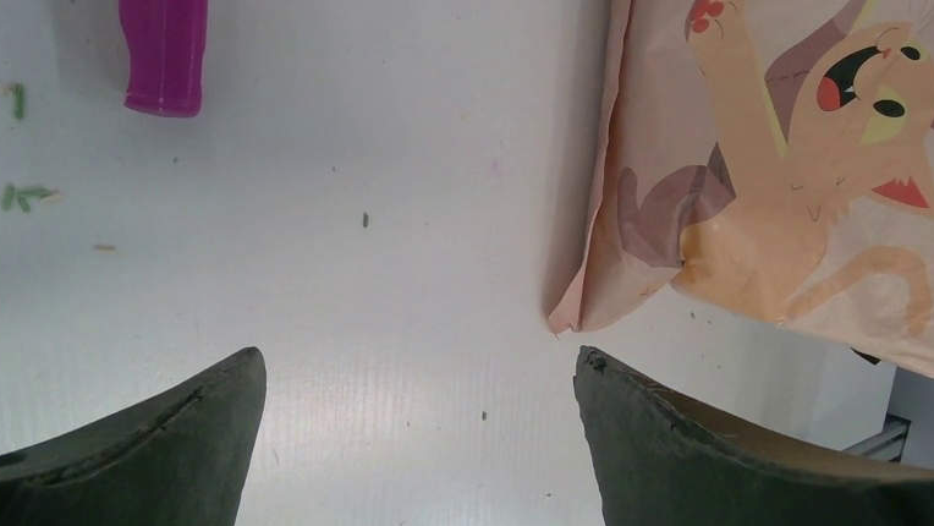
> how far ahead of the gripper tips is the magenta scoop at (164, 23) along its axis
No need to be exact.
8 cm
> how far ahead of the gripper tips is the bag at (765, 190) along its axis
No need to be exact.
11 cm
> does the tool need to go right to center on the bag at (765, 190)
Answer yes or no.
yes
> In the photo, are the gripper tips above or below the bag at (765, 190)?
below
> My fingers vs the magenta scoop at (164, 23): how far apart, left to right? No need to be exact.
left by 7 cm
